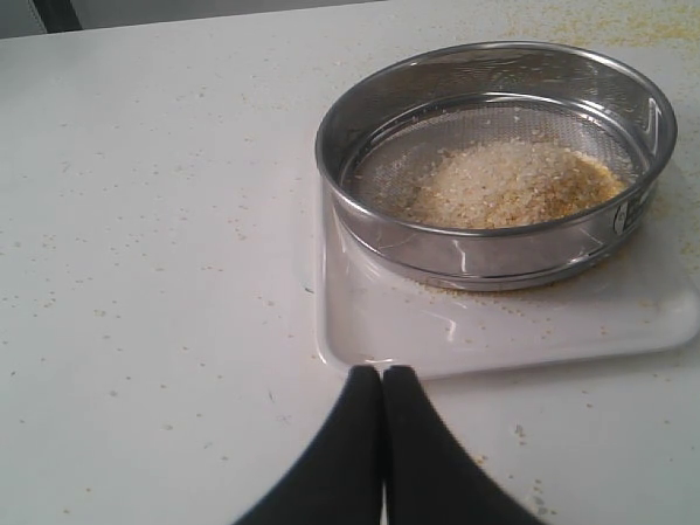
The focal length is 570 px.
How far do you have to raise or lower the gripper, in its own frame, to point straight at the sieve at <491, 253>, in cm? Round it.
down: 3
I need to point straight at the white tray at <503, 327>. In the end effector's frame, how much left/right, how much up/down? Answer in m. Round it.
right: 0.07 / down: 0.07
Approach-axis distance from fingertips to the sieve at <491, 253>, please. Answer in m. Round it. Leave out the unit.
0.16
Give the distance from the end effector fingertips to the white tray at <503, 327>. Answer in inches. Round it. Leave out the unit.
8
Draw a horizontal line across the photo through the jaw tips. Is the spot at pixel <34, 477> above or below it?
below
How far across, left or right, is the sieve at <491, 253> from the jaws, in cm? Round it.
right: 6
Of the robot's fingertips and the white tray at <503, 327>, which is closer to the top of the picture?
the white tray at <503, 327>
